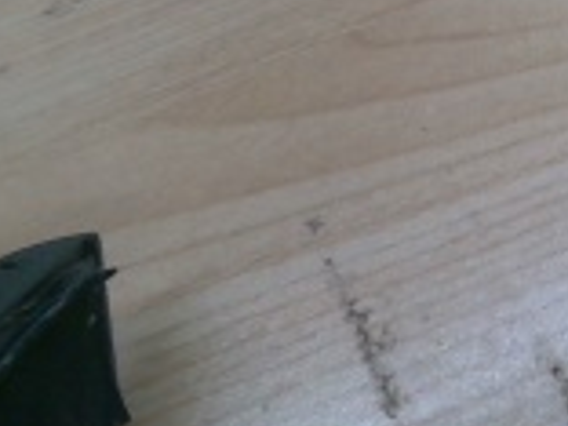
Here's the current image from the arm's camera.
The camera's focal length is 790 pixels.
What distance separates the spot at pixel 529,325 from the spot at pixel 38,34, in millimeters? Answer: 96 millimeters
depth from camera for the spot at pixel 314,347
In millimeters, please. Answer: 109 millimeters
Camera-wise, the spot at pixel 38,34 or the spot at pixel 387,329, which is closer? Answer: the spot at pixel 387,329
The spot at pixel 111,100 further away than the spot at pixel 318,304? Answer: yes
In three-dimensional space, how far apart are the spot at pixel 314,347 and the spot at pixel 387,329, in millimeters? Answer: 10 millimeters
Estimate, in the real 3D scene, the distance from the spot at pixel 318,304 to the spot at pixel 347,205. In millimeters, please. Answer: 16 millimeters
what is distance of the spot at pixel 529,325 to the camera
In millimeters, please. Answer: 104 millimeters
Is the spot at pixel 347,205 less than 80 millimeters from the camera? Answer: no
